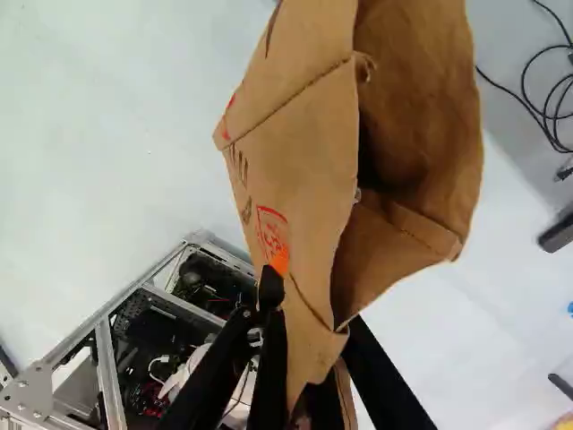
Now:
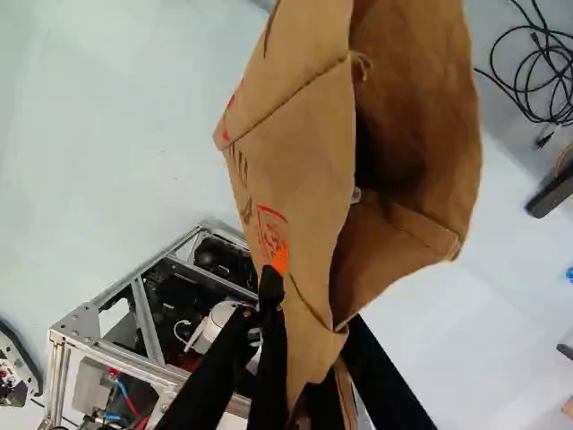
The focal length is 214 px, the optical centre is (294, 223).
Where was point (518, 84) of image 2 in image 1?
[548, 110]
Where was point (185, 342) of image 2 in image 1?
[161, 385]
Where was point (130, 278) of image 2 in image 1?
[94, 321]
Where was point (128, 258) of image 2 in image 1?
[108, 264]
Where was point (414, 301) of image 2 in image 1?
[411, 326]
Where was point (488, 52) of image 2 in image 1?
[520, 72]
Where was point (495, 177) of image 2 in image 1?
[510, 207]
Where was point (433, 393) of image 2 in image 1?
hidden
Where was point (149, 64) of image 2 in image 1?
[135, 52]
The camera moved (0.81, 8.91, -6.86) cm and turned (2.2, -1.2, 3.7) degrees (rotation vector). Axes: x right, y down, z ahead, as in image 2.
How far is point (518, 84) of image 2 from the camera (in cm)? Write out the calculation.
Same point in image 1: (548, 110)
Lens distortion: too large to triangulate
Estimated depth ≈ 64.5 cm
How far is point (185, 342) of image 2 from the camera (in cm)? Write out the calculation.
Same point in image 1: (161, 385)
Lens distortion: small
With the camera's turn undone = (161, 385) rotated by (-2.2, 1.2, -3.7) degrees = (174, 405)
Shift in y = 405 − 342 = 63 px
Pixels from centre = 405 − 223 = 182 px
Depth = (focal length × move down − pixels from centre × move ahead) ÷ shift = (214 × 8.91 − 182 × (-6.86)) ÷ 63 = (1906.74 − (-1248.52)) ÷ 63 = 3155.26 ÷ 63 = 50.1 cm
